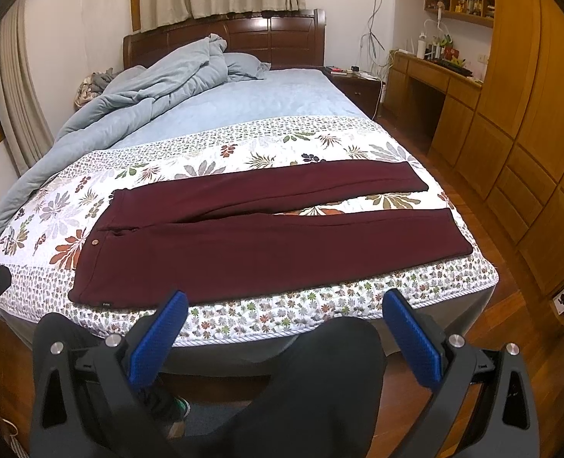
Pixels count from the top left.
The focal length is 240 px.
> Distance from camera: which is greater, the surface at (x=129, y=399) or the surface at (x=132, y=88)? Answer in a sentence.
Of the surface at (x=129, y=399) and the surface at (x=132, y=88), the more remote from the camera is the surface at (x=132, y=88).
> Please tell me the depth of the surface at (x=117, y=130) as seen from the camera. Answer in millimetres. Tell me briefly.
The depth of the surface at (x=117, y=130) is 835mm.
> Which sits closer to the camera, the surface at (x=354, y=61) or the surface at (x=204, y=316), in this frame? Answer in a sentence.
In this photo, of the surface at (x=354, y=61) and the surface at (x=204, y=316), the one closer to the camera is the surface at (x=204, y=316).
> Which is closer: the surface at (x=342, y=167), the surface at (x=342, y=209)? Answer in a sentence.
Of the two, the surface at (x=342, y=167) and the surface at (x=342, y=209), the one nearest the camera is the surface at (x=342, y=209).
